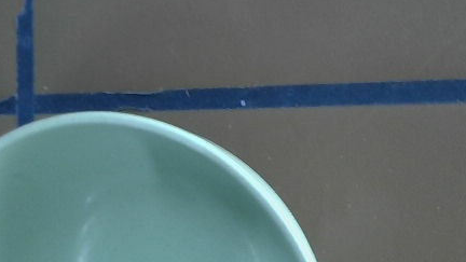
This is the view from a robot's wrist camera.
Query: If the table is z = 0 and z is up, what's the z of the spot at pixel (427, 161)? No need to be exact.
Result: about 0.00 metres
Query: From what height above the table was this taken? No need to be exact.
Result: about 0.22 metres
